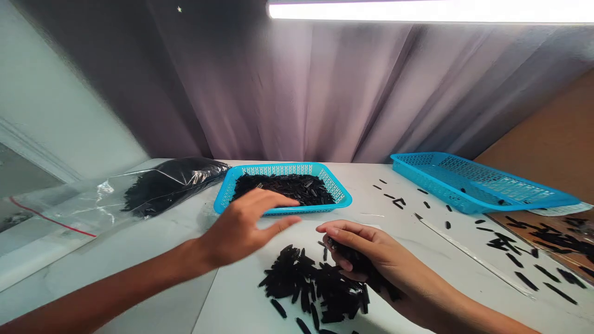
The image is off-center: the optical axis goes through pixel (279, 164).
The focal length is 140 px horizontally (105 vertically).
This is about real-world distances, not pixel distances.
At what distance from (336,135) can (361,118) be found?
9.2cm

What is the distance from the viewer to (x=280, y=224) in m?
0.179

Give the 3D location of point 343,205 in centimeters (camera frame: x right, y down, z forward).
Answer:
(13.3, 11.3, 30.0)

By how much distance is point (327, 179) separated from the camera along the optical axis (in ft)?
1.277

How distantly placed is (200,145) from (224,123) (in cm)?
16.2

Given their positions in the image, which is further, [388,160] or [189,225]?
[388,160]

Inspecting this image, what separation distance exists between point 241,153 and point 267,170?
218 millimetres

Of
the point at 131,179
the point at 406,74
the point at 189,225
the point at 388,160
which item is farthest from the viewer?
the point at 388,160

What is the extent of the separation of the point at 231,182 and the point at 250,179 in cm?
5.3

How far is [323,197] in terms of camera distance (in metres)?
0.340

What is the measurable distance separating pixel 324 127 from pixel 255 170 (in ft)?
0.981

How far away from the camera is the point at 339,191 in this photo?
1.103ft

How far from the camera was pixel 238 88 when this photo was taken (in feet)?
1.418

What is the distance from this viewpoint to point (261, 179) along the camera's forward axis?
413 millimetres

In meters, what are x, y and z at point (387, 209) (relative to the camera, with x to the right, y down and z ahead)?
(0.253, 0.142, 0.340)

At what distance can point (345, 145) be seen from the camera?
497 mm

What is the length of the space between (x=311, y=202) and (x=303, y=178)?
110 millimetres

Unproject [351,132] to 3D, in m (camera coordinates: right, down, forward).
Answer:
(0.227, -0.131, 0.454)

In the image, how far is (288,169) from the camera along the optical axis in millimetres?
443

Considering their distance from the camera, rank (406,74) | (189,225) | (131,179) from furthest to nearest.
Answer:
(131,179)
(406,74)
(189,225)

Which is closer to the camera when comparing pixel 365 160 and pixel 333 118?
pixel 333 118

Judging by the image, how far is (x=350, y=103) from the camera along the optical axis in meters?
0.390

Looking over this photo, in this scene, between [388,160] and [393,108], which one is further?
[388,160]
